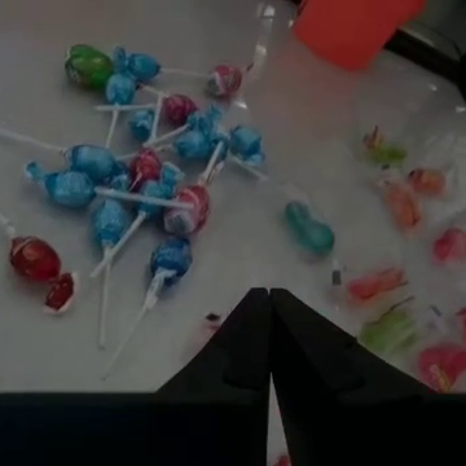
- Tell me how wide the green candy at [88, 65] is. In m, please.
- 0.030 metres
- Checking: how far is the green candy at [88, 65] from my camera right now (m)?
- 0.287 metres
